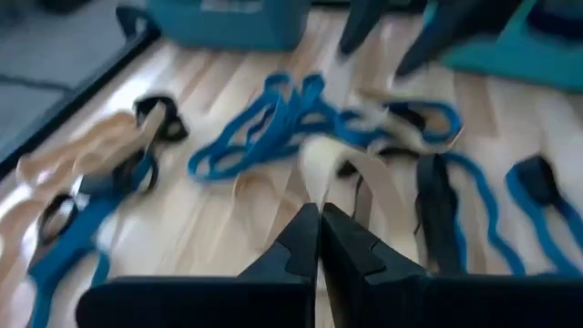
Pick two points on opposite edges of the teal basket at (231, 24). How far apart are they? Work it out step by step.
True span ≈ 23.8 cm
Edges: (158, 25), (305, 25)
Apparent span = 305 - 158 = 147 px
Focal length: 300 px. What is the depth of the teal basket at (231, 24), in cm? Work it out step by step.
Distance from the camera = focal length * true span / apparent span = 300 * 23.8 / 147 = 48.6 cm
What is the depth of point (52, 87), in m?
2.06
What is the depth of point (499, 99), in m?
0.38
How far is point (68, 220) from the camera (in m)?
0.28
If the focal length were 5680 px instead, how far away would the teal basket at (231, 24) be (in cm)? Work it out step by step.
Distance from the camera = focal length * true span / apparent span = 5680 * 23.8 / 147 = 919.6 cm
